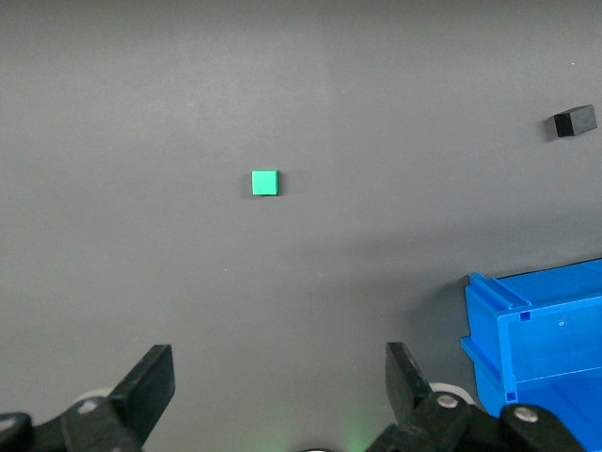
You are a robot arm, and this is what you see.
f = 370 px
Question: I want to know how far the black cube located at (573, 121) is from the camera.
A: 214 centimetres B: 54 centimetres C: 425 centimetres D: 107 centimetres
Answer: B

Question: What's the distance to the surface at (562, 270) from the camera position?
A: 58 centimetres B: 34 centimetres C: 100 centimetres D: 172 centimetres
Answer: A

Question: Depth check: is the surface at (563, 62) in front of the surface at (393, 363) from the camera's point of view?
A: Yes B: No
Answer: B

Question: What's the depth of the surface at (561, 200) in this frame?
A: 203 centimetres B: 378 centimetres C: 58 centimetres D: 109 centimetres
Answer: C

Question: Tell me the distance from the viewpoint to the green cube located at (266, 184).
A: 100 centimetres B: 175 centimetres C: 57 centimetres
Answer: C

